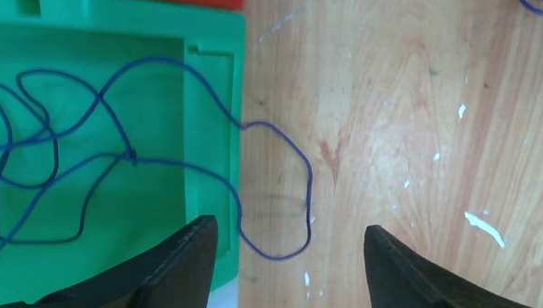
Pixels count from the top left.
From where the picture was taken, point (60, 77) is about 0.198 metres away.
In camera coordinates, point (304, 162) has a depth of 0.210 metres.
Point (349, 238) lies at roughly 0.222 metres from the camera.
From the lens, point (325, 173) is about 0.211 metres away.
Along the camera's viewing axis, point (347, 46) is 0.194 metres out.
